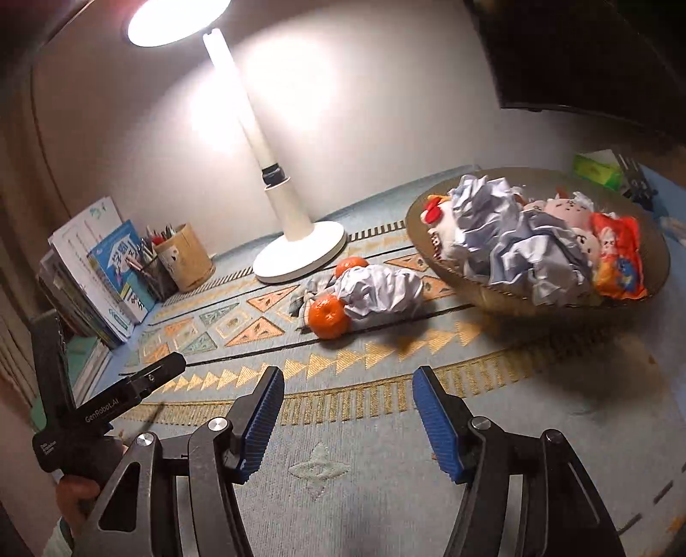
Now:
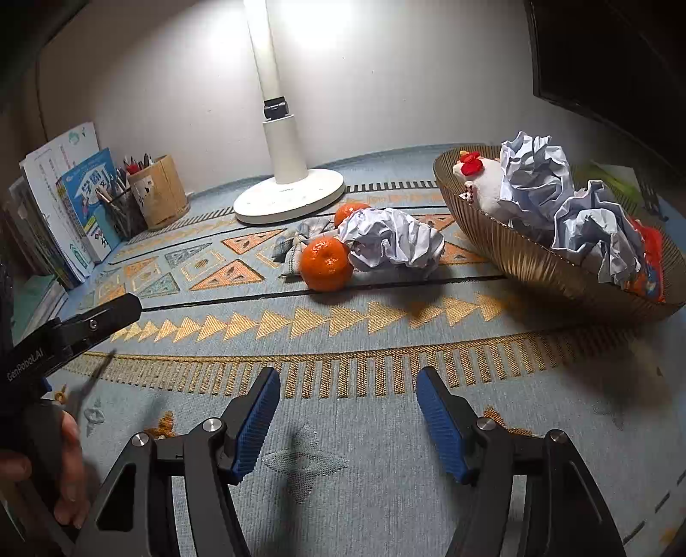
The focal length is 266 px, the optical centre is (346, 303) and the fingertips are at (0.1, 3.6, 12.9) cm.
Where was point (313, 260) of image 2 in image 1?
[317, 316]
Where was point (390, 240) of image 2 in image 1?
[370, 294]
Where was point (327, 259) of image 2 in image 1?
[328, 314]
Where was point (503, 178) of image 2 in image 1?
[455, 223]
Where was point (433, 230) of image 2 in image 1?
[410, 276]
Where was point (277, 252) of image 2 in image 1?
[292, 308]
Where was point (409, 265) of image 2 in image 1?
[389, 312]
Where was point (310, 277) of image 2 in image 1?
[317, 329]
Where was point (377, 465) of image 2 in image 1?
[372, 469]
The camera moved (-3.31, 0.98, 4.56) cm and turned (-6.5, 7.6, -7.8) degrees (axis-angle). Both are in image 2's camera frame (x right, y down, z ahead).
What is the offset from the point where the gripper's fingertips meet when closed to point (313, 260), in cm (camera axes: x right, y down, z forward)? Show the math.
Same point in image 1: (317, 316)
Lens distortion: small
Without the rotation = (317, 316) rotated by (6.5, -7.6, 7.8) degrees = (281, 279)
Disparity in x = 281 - 313 = -32 px
Pixels from centre = 281 - 346 = -65 px
Depth = (focal length * move right - pixels from centre * move ahead) / disparity = (266 * (-3.31) - (-65) * 4.56) / (-32) = (-880.46 - (-296.4)) / (-32) = -584.06 / (-32) = 18.3 cm
Right of the camera = (x - centre x) * depth / focal length = (313 - 346) * 18.3 / 266 = -2.3 cm
Down from the camera = (y - centre y) * depth / focal length = (260 - 303) * 18.3 / 266 = -3.0 cm
Offset = (right, down, depth) - fingertips = (-2.3, -3.0, 18.3) - (0.1, 3.6, 12.9) = (-2.4, -6.6, 5.4) cm
Would the fingertips close on that exact spot? no
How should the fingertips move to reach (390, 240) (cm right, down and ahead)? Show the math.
Same point in image 1: (370, 294)
Lens distortion: small
Without the rotation = (370, 294) rotated by (6.5, -7.6, 7.8) degrees = (338, 265)
Disparity in x = 338 - 390 = -52 px
Pixels from centre = 338 - 346 = -8 px
Depth = (focal length * move right - pixels from centre * move ahead) / disparity = (266 * (-3.31) - (-8) * 4.56) / (-52) = (-880.46 - (-36.48)) / (-52) = -843.98 / (-52) = 16.2 cm
Right of the camera ≈ 2.8 cm
Down from the camera ≈ -4.0 cm
Offset = (right, down, depth) - fingertips = (2.8, -4.0, 16.2) - (0.1, 3.6, 12.9) = (2.7, -7.6, 3.3) cm
Would the fingertips close on that exact spot? no
